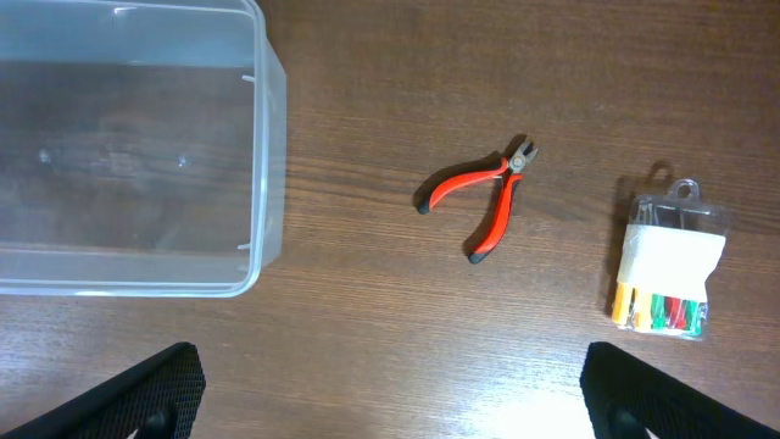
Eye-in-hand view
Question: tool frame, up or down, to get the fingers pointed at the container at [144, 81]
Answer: Up.

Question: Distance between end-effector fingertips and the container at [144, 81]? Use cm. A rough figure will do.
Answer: 36 cm.

